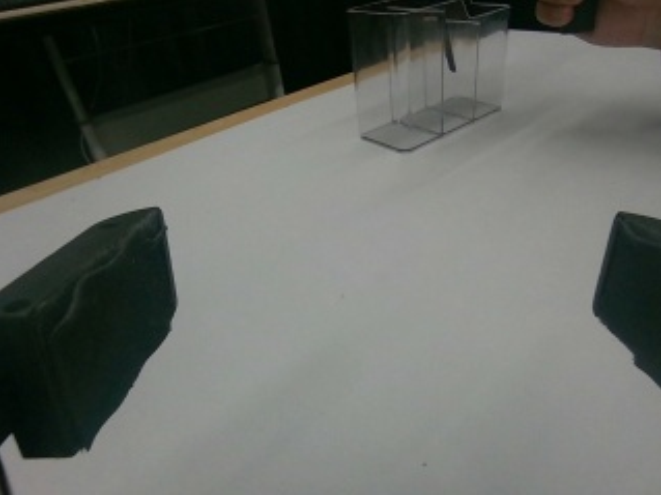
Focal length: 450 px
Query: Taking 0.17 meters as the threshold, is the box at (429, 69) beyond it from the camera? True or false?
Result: true
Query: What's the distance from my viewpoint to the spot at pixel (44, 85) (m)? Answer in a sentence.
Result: Seen from the camera, the spot at pixel (44, 85) lies at a depth of 1.533 meters.
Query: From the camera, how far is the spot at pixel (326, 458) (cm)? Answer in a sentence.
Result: In camera coordinates, the spot at pixel (326, 458) has a depth of 15.9 centimeters.
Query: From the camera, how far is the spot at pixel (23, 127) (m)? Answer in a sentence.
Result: The spot at pixel (23, 127) is at a depth of 1.676 meters.
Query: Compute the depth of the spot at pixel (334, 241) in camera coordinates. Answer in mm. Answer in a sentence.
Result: The estimated depth of the spot at pixel (334, 241) from the camera is 271 millimeters.
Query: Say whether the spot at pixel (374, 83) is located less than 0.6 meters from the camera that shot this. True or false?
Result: true
